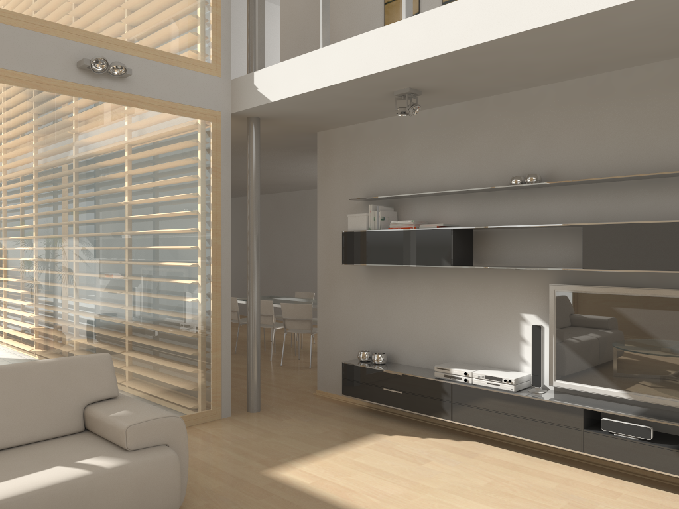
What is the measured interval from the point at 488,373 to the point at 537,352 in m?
0.40

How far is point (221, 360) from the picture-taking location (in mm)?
5170

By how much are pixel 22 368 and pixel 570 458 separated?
3.62m

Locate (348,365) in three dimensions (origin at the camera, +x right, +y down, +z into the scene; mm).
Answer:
(81, 1008, 5335)

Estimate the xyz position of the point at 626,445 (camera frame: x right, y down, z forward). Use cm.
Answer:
(178, 119, 365)

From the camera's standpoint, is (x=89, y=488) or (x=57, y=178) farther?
(x=57, y=178)

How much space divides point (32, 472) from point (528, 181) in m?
3.54

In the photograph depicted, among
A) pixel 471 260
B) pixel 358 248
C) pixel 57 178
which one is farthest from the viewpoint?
pixel 358 248

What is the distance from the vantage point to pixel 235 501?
3472 millimetres

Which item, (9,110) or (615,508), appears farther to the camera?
(9,110)

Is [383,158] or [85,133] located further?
[383,158]

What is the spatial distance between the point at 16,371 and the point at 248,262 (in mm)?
2392

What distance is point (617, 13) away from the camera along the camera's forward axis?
3020mm

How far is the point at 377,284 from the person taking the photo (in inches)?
216

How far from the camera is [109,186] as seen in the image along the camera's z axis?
4.45 metres

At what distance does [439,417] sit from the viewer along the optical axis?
464 centimetres

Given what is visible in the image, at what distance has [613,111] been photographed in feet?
13.1

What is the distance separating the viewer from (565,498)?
11.5 ft

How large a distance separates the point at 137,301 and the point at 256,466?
159 centimetres

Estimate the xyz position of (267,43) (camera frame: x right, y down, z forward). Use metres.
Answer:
(-1.13, -3.32, 9.25)

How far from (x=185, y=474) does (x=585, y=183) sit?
3219mm

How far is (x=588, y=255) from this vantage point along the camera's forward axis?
12.5 feet

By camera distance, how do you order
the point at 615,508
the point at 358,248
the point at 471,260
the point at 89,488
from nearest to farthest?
the point at 89,488 → the point at 615,508 → the point at 471,260 → the point at 358,248
